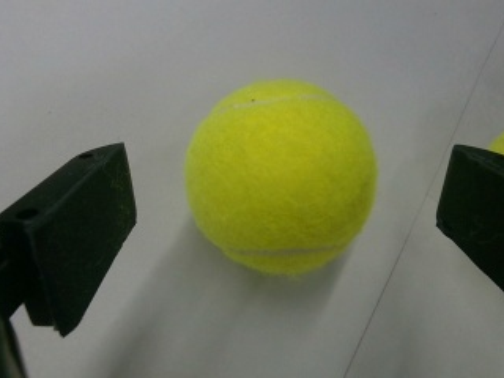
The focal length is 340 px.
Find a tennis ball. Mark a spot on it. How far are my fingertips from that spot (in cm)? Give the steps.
Where the fingertips would meet: pixel (279, 174), depth ≈ 10.8 cm
Tennis ball: pixel (282, 158), depth ≈ 9.1 cm
Forward = object depth − fingertip depth = 9.1 − 10.8 = -1.7 cm
Right of the fingertips ≈ 0.0 cm
Down from the fingertips ≈ -0.4 cm
Total distance = √(forward² + right² + down²) = √((-1.7)² + 0.0² + (-0.4)²) = 1.7 cm
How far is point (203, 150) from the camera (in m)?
0.10
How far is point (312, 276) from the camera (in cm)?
14.3
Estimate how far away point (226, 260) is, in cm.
14.0
